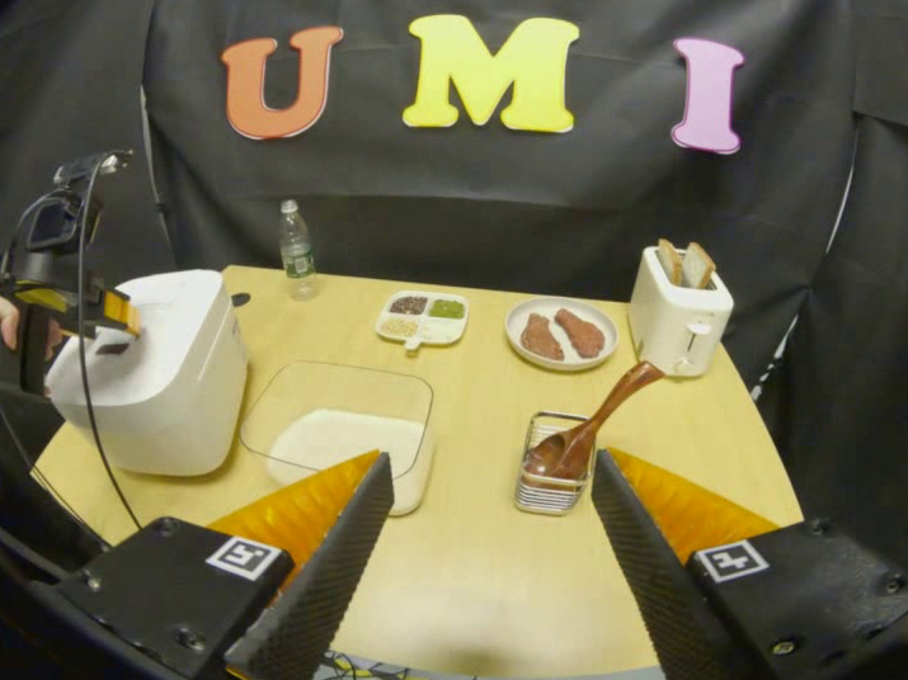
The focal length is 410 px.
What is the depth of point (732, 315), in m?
0.97
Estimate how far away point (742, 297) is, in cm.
94.5
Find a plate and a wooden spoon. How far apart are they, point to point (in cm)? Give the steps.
Plate: pixel (544, 303), depth ≈ 80.2 cm
Wooden spoon: pixel (560, 456), depth ≈ 40.1 cm
Gap across the image ≈ 18.2 cm
Depth gap = 80.2 − 40.1 = 40.1 cm
Total distance = √(gap across the image² + depth gap²) = √(18.2² + 40.1²) = 44.0 cm
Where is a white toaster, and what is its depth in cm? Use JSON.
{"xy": [678, 316], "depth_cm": 57.5}
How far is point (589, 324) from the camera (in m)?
0.76
